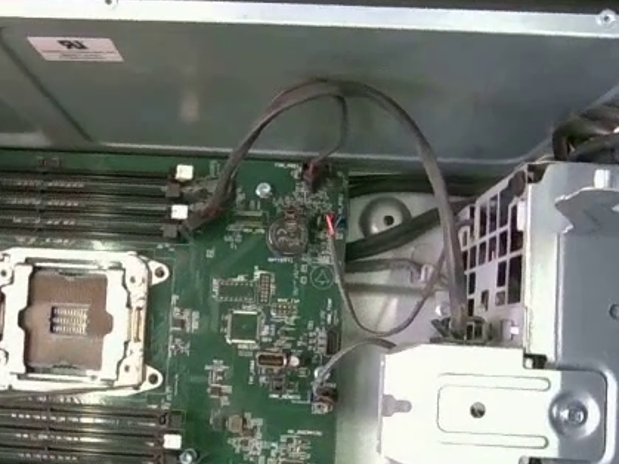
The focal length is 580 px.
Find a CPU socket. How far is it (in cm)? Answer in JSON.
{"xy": [68, 309], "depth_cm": 30.8}
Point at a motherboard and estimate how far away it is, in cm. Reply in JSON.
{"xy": [48, 377], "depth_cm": 30.5}
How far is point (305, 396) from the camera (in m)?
0.305
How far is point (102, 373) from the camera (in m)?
0.303
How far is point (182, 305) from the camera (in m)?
0.308
